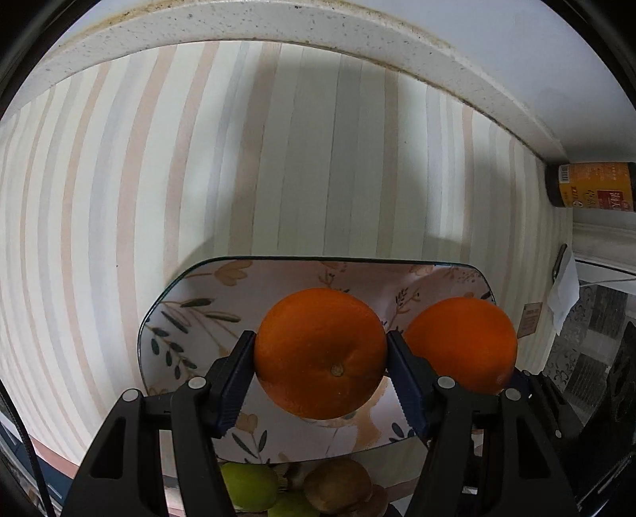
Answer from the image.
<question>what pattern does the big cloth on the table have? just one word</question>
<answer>striped</answer>
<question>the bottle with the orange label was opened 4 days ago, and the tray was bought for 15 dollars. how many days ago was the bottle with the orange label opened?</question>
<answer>4 days ago</answer>
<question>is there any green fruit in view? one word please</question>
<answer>yes</answer>
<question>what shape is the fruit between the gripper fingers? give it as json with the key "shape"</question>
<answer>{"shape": "round"}</answer>
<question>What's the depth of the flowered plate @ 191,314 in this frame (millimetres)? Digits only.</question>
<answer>117</answer>
